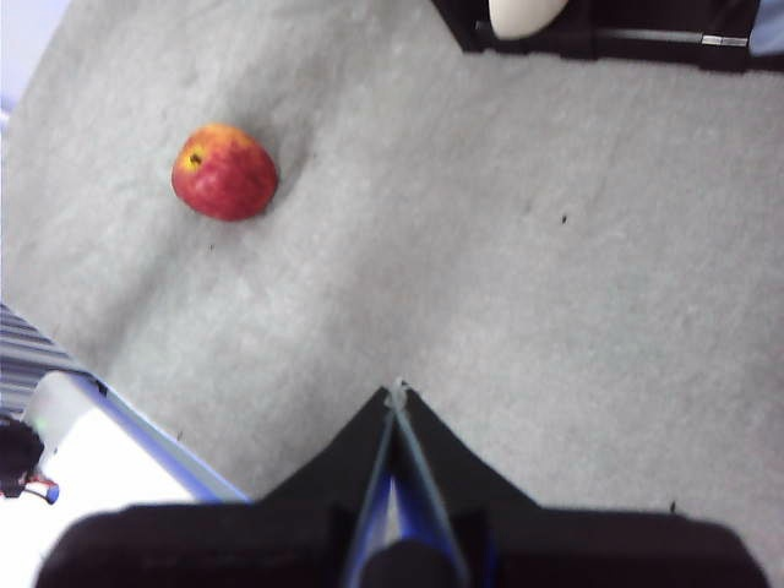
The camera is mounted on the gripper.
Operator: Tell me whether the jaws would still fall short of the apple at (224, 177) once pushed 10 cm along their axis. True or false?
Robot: true
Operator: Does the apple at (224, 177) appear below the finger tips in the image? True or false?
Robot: false
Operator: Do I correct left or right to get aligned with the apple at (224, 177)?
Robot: left
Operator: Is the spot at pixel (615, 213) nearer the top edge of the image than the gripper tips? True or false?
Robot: true
